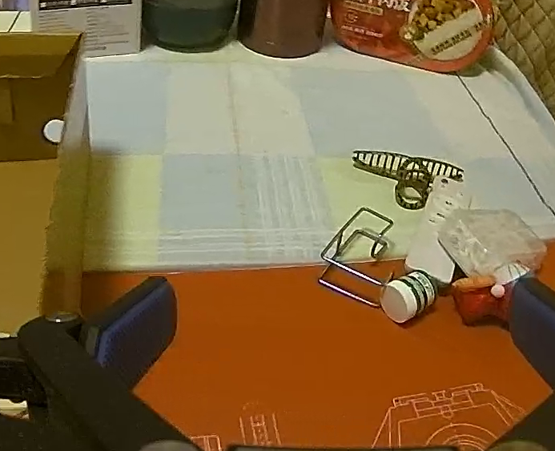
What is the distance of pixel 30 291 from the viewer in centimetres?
41.7

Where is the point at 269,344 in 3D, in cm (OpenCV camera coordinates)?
(-0.7, 8.4, 41.5)

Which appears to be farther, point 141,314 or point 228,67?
point 228,67

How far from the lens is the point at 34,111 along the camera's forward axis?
1.582 ft

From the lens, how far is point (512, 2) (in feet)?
2.50

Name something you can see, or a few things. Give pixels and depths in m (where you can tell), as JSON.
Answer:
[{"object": "wire clip", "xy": [355, 251]}, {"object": "white pill bottle", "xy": [409, 293], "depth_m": 0.424}]

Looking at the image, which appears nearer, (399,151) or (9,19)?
(399,151)

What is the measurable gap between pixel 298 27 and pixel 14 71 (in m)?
0.36

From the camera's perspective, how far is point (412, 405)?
0.39 m

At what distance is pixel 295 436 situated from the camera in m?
0.36

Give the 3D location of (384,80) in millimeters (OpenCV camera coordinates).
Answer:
(128, -174, 700)

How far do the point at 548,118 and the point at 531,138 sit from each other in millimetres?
69

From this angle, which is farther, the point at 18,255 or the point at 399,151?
the point at 399,151

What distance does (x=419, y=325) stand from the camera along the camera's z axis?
439mm

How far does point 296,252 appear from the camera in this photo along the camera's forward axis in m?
0.48

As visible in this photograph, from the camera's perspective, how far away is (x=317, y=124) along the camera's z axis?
61.5 cm

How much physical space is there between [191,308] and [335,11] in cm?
46.2

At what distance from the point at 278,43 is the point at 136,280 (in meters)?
0.39
